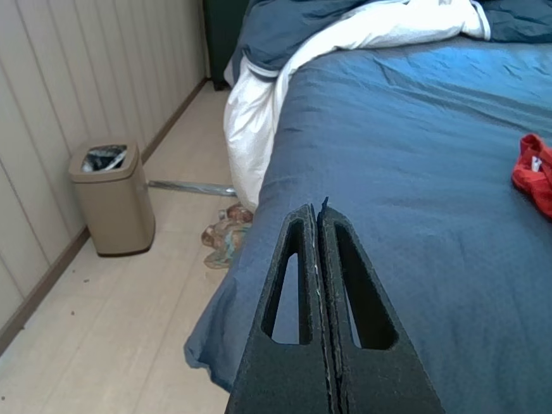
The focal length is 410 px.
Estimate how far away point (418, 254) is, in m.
0.416
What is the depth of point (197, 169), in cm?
153.5
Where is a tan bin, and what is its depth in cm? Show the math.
Location: (111, 190)
Endpoints: (99, 140), (125, 254)
Span in pixels = √((125 - 99)² + (254 - 140)²) = 117 px
Physical span ≈ 33.0 cm
Distance from the camera = focal length × physical span / span in pixels = 410 × 33.0 / 117 = 115.6 cm
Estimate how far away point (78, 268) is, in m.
1.140
